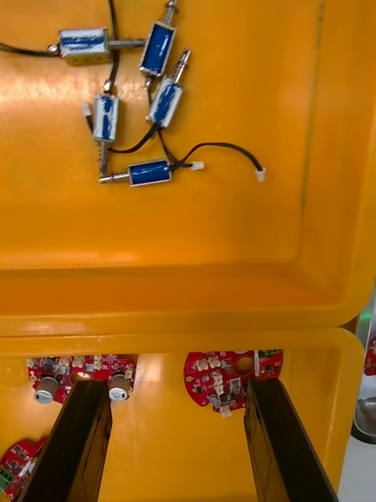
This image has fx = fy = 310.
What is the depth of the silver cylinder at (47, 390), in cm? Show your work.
True size ≈ 1.5 cm
Edges: (38, 386), (54, 393)
Apparent size = √((54 − 38)² + (393 − 386)²) = 17 px
Depth = focal length × true size / apparent size = 310 × 1.5 / 17 = 27.4 cm
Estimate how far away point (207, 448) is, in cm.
30.4
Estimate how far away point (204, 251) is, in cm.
24.6
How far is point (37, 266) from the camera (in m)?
0.246
